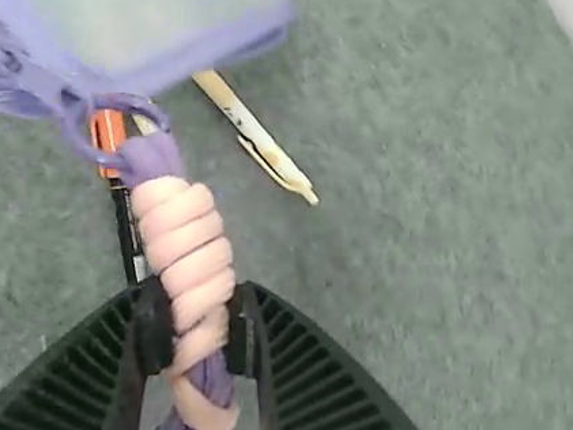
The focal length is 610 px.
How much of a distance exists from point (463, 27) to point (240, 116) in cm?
16.9

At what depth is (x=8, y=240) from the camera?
0.911 ft

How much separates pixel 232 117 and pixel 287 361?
0.231 metres

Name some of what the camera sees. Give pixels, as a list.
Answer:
- pink pull cord (185, 251)

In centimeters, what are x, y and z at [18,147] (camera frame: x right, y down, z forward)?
(-12.4, -3.1, 27.8)

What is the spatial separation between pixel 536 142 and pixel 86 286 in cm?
31.4

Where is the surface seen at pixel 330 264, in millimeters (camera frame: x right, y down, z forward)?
(25, 29, 360)

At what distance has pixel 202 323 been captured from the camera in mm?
128

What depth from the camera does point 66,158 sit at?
0.288m

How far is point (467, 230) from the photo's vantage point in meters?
0.408

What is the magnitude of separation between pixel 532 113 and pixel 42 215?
0.325m

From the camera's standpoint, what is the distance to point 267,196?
1.115ft

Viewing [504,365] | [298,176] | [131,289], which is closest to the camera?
[131,289]

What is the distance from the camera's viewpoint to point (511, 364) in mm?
430

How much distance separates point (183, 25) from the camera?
31.2cm

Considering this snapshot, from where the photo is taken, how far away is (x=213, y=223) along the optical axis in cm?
13.1

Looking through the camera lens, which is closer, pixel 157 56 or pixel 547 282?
pixel 157 56

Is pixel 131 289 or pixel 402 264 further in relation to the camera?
pixel 402 264
